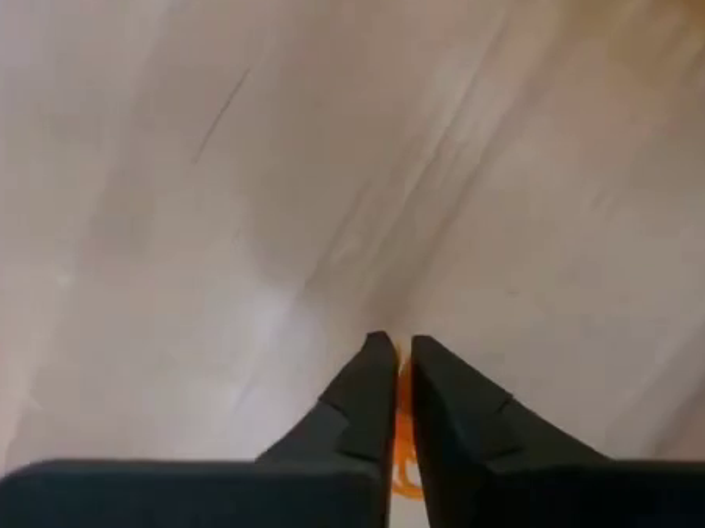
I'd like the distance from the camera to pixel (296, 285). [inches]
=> It's 4.2 inches away.
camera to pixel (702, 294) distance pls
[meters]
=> Roughly 0.112 meters.
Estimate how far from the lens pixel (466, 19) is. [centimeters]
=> Depth: 8.9 centimeters.
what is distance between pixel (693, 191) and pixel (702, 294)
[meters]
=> About 0.026 meters.
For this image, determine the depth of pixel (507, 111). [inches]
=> Approximately 3.7 inches.
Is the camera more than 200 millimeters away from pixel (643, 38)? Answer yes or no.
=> no
